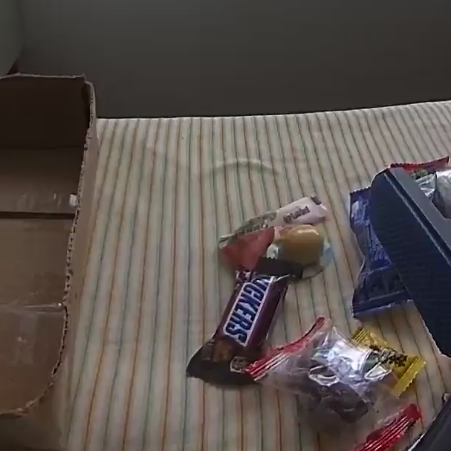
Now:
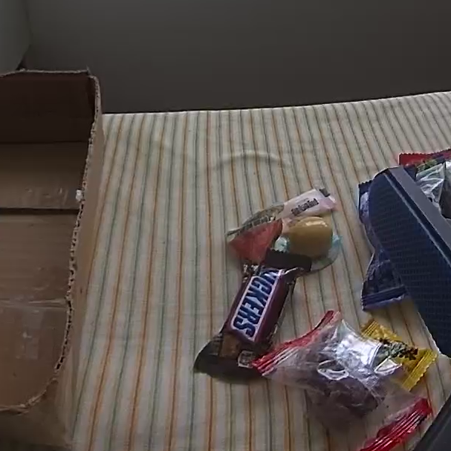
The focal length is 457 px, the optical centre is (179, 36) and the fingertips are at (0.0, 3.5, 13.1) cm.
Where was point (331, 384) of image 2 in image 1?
[322, 390]
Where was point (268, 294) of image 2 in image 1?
[261, 301]
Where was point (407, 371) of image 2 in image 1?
[397, 377]
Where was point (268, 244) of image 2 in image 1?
[260, 251]
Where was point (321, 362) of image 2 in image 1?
[312, 367]
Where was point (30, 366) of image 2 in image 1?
[26, 371]
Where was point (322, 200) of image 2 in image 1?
[314, 208]
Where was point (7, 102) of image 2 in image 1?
[2, 106]
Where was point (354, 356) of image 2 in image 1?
[344, 362]
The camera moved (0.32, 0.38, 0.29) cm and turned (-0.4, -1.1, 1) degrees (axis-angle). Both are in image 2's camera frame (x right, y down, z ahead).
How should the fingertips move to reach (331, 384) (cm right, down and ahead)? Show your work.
Match in image 1: (322, 390)
Lens distortion: too large to triangulate
Depth by eye: about 14.9 cm
Right of the camera: about 6.6 cm
Down from the camera: about 15.2 cm
From the fingertips = (right, down, depth) - fingertips = (6.6, 15.2, 14.9) - (0.0, 3.5, 13.1) = (6.6, 11.7, 1.8) cm
Between the fingers? no
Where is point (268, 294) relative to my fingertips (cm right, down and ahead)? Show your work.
Match in image 1: (261, 301)
Lens distortion: too large to triangulate
Depth by eye: about 20.7 cm
Right of the camera: about 4.6 cm
Down from the camera: about 13.4 cm
From the fingertips = (right, down, depth) - fingertips = (4.6, 13.4, 20.7) - (0.0, 3.5, 13.1) = (4.6, 9.9, 7.6) cm
Between the fingers? no
